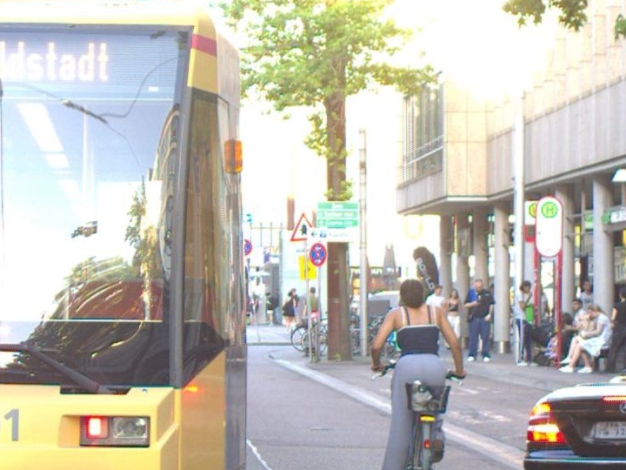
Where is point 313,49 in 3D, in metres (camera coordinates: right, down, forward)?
(0.01, -4.42, 71.76)

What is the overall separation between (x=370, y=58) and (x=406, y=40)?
1146 millimetres

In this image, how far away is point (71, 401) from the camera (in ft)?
45.1

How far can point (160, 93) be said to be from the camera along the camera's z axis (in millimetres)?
14427

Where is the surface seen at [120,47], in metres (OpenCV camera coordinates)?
(-0.93, -0.90, 14.46)

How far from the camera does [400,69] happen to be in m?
72.2

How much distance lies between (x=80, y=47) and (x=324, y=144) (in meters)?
58.4

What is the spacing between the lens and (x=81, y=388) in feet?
45.5

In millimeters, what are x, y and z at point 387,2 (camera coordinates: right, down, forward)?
(1745, -5438, 70786)

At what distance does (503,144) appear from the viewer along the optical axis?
74.6 meters

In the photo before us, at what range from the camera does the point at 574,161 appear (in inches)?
2518

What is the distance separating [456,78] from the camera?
235 ft

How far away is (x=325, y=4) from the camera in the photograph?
72.1m

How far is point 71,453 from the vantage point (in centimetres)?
1362
